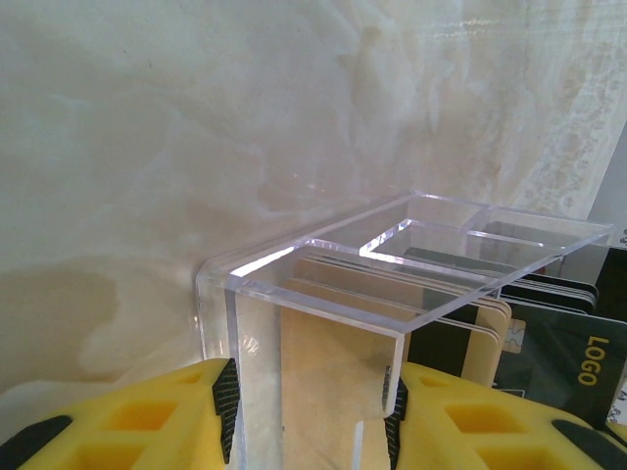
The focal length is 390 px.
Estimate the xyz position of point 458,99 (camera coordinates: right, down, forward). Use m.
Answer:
(0.062, -0.057, 0.157)

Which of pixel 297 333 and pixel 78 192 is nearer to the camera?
pixel 78 192

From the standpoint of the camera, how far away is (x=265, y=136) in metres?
0.09

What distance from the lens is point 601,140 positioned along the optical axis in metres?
0.40

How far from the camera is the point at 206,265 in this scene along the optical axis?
9.3 centimetres

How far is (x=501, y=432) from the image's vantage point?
66 mm

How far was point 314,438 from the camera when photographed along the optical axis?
0.12 m

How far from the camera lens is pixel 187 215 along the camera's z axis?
85 mm

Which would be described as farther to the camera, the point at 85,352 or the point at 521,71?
the point at 521,71

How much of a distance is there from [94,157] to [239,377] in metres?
0.07

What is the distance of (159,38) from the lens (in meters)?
0.07

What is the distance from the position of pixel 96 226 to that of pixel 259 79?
1.86 inches

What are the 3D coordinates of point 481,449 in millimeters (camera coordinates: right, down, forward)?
(26, 31, 57)

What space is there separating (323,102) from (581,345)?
0.303ft

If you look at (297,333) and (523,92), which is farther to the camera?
(523,92)

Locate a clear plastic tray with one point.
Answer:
(323,294)

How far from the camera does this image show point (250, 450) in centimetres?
12.5

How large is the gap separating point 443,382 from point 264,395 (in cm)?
6.2
